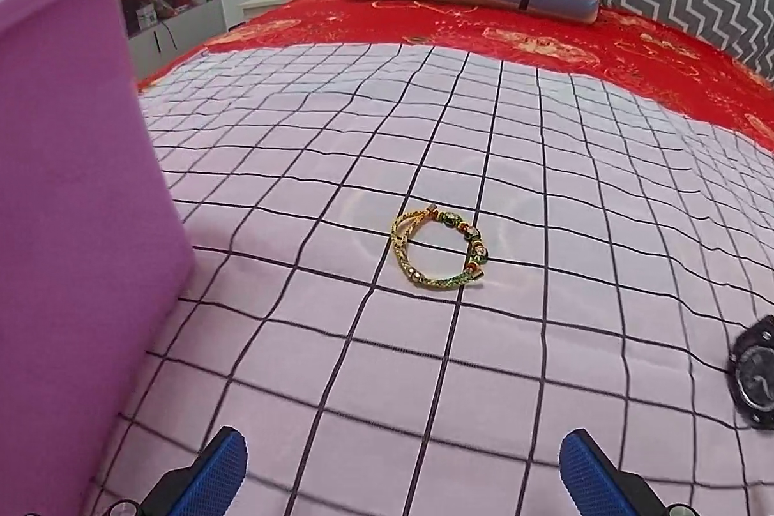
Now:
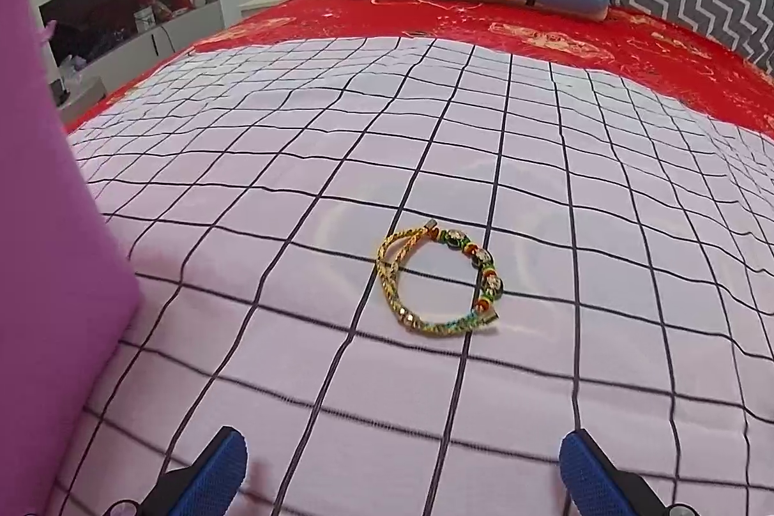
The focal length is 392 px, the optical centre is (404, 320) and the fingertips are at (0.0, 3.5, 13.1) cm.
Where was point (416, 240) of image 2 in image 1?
[420, 219]
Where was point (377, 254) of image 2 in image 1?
[390, 229]
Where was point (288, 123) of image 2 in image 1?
[309, 123]
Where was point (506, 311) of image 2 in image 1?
[490, 272]
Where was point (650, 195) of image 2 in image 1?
[616, 186]
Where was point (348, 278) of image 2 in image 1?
[368, 247]
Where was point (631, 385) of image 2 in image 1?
[588, 327]
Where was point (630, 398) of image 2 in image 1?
[587, 337]
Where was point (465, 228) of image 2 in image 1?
[458, 211]
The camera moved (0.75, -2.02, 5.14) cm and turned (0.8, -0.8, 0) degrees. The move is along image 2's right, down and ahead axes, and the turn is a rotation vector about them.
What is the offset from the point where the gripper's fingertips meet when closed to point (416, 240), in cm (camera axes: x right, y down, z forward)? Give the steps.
Match in image 1: (420, 219)
Lens distortion: too large to triangulate
Depth by eye ≈ 18.3 cm
Right of the camera = (x - centre x) · depth / focal length = (416 - 404) · 18.3 / 392 = 0.6 cm
Down from the camera = (y - centre y) · depth / focal length = (240 - 320) · 18.3 / 392 = -3.7 cm
From the fingertips = (right, down, depth) - fingertips = (0.6, -3.7, 18.3) - (0.0, 3.5, 13.1) = (0.6, -7.2, 5.2) cm
Is that point where the fingertips would close? no
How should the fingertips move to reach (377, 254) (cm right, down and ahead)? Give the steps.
Match in image 1: (390, 229)
Lens distortion: small
Corrected for the turn = (390, 229) rotated by (-0.8, 0.8, 0) degrees = (396, 235)
Disparity in x = 396 - 377 = 19 px
Pixels from centre = 396 - 404 = -8 px
Depth = (focal length · move right - pixels from centre · move ahead) / disparity = (392 · 0.75 - (-8) · 5.14) / 19 = (294 - (-41.12)) / 19 = 335.12 / 19 = 17.6 cm
Right of the camera = (x - centre x) · depth / focal length = (377 - 404) · 17.6 / 392 = -1.2 cm
Down from the camera = (y - centre y) · depth / focal length = (254 - 320) · 17.6 / 392 = -3.0 cm
From the fingertips = (right, down, depth) - fingertips = (-1.2, -3.0, 17.6) - (0.0, 3.5, 13.1) = (-1.2, -6.5, 4.5) cm
Is that point where the fingertips would close? no
